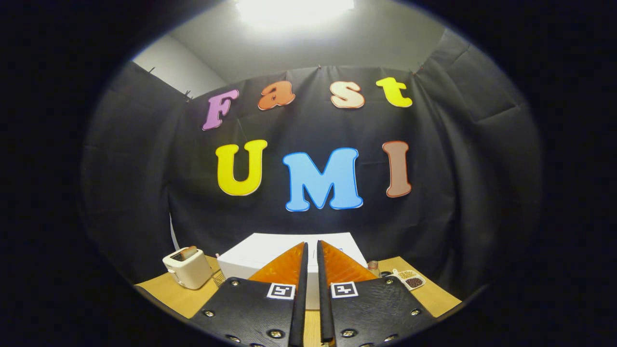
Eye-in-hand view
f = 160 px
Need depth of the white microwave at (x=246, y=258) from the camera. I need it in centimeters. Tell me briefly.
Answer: The distance between the lens and the white microwave at (x=246, y=258) is 35.7cm.
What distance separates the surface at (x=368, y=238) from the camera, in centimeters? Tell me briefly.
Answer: The surface at (x=368, y=238) sits 65.1cm from the camera.
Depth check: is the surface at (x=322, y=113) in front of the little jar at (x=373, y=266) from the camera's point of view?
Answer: no
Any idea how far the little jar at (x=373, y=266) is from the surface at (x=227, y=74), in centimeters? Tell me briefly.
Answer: distance from the little jar at (x=373, y=266) to the surface at (x=227, y=74) is roughly 286.5cm
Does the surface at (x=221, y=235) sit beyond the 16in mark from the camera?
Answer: yes
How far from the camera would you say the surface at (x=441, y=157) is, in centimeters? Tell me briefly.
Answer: From where the picture was taken, the surface at (x=441, y=157) is about 61.0cm away.
